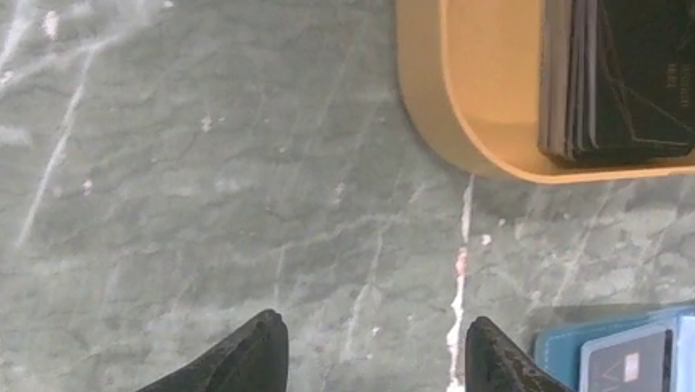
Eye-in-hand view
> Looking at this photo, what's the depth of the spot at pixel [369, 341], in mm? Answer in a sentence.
The range from the camera to the spot at pixel [369, 341] is 238 mm.
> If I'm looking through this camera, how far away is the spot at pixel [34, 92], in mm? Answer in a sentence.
Seen from the camera, the spot at pixel [34, 92] lies at a depth of 201 mm.
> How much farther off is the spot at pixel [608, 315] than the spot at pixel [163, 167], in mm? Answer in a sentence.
The camera's distance to the spot at pixel [608, 315] is greater than its distance to the spot at pixel [163, 167] by 55 mm.
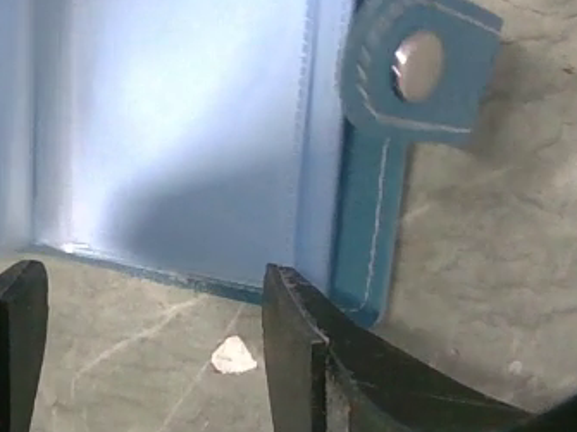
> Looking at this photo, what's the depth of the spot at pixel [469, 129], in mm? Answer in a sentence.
The range from the camera to the spot at pixel [469, 129] is 135 mm.
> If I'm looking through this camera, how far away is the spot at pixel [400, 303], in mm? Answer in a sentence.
Seen from the camera, the spot at pixel [400, 303] lies at a depth of 157 mm.
